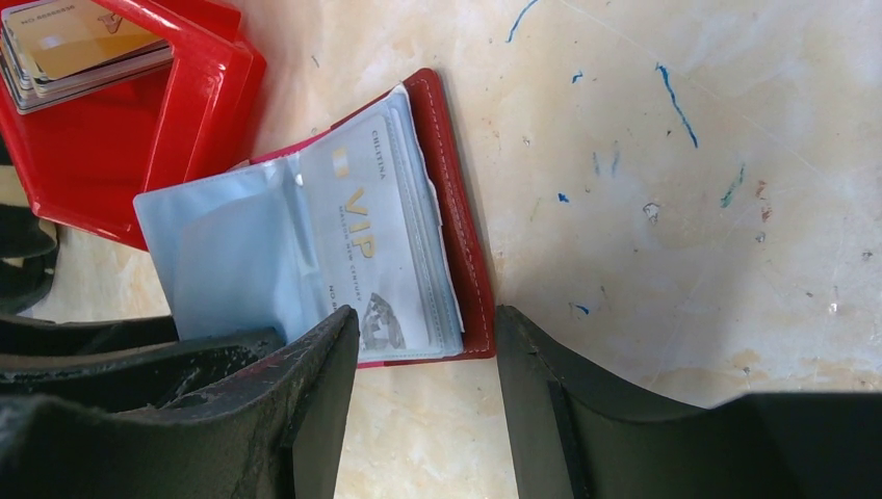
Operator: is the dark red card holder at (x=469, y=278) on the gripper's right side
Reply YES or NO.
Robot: YES
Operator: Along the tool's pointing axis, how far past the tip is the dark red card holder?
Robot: 1.3 cm
